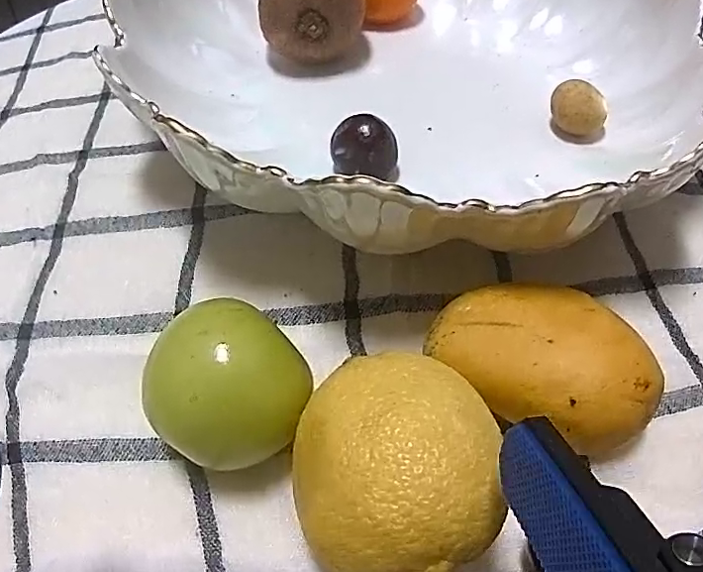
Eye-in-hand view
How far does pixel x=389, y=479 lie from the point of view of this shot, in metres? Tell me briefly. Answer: The distance between the lens and pixel x=389, y=479 is 0.127 m.
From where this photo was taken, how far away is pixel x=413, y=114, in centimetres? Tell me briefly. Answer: Measured from the camera, pixel x=413, y=114 is 27.6 cm away.
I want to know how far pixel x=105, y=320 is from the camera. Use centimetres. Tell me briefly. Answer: The z-distance from the camera to pixel x=105, y=320 is 21.0 cm.
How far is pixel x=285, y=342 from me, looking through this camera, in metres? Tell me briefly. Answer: The distance between the lens and pixel x=285, y=342 is 0.164 m.
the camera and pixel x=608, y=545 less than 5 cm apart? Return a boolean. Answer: false
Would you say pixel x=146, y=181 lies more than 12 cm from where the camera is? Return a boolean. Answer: true
